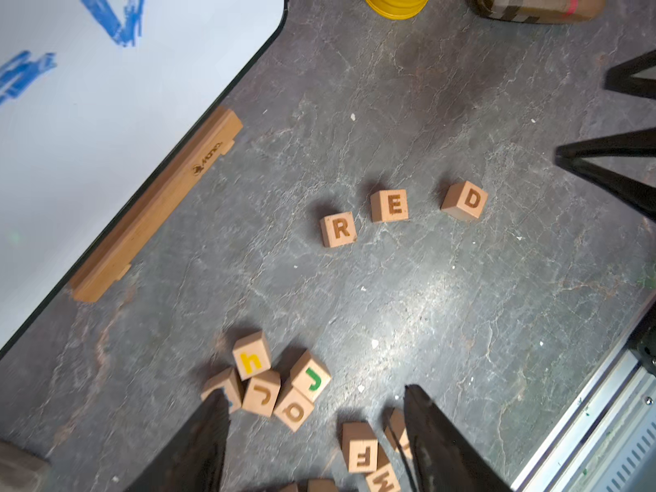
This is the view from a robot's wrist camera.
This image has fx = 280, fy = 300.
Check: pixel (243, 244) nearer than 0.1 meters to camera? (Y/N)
N
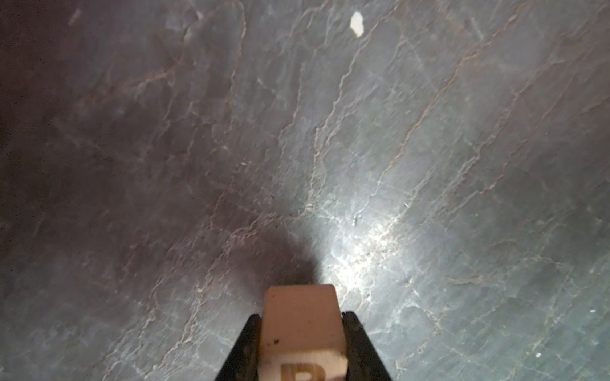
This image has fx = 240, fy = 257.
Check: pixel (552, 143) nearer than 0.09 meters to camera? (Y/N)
N
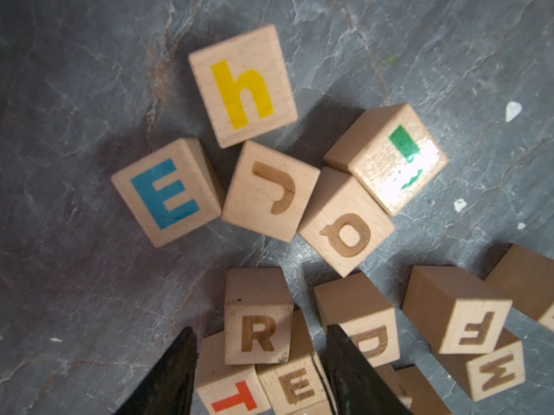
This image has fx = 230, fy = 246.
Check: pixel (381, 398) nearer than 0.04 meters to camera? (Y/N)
N
